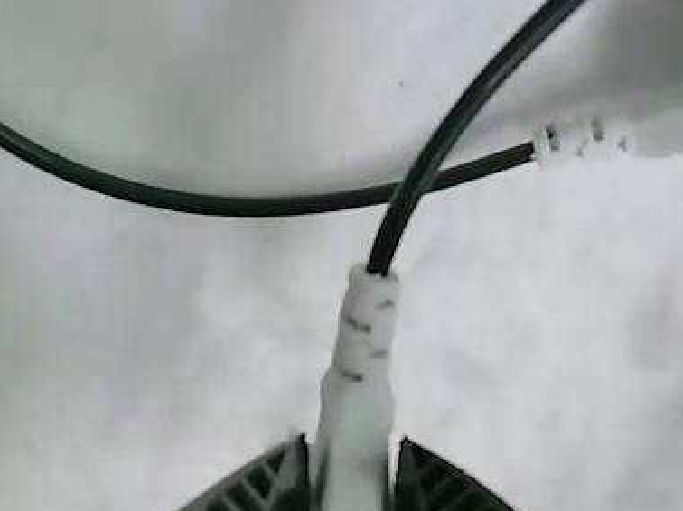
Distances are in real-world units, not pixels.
Measured point to point, the spot at pixel 109,4 and the spot at pixel 271,197 are 1.5 inches apart.
Measured point to point, the spot at pixel 441,233 and the spot at pixel 304,342 are 1.3 inches apart.
Measured point to point, the spot at pixel 318,343 and the spot at pixel 678,473 are 3.1 inches apart.
In this image, the depth of the spot at pixel 441,233 is roughly 5.6 inches.
The camera's distance to the spot at pixel 678,473 comes out to 6.4 inches.
From the camera, the spot at pixel 304,342 is more distant than the spot at pixel 109,4 by 1.0 inches.
The camera sees the spot at pixel 271,197 at a depth of 5.5 inches.
